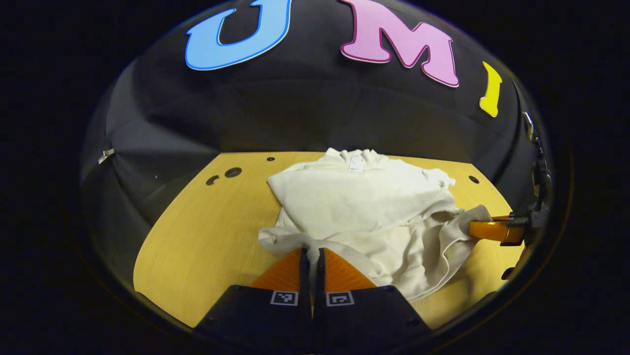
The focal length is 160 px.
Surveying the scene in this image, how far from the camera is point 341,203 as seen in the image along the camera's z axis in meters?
0.293

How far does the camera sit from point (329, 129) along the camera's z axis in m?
0.424

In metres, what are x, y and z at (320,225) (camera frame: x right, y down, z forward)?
(0.009, 0.085, 0.258)

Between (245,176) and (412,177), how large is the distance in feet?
1.472

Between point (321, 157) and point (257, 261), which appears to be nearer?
point (257, 261)

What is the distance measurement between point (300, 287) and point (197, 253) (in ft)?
0.842

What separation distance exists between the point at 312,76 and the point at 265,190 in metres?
0.320

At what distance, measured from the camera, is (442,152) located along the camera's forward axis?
0.426 metres

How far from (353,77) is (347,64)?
3.7 cm

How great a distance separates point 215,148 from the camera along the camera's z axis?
1.618 feet

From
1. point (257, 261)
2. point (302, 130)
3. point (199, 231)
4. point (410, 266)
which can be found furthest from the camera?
point (302, 130)

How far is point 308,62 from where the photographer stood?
0.812 feet

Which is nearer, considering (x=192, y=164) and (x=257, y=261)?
(x=257, y=261)

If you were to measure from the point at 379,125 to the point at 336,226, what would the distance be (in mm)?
333

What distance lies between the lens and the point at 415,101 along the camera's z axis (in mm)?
302

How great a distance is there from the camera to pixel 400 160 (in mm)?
434

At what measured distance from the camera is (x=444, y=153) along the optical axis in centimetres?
42.5

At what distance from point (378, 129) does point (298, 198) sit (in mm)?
319

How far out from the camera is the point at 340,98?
0.329 meters

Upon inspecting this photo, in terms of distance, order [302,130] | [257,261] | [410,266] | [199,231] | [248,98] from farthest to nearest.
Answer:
1. [302,130]
2. [248,98]
3. [199,231]
4. [257,261]
5. [410,266]

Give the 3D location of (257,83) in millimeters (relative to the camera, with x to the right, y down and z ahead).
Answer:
(-138, -267, 289)

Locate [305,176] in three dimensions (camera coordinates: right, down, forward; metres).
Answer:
(-0.022, -0.012, 0.357)

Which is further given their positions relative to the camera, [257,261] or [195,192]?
[195,192]
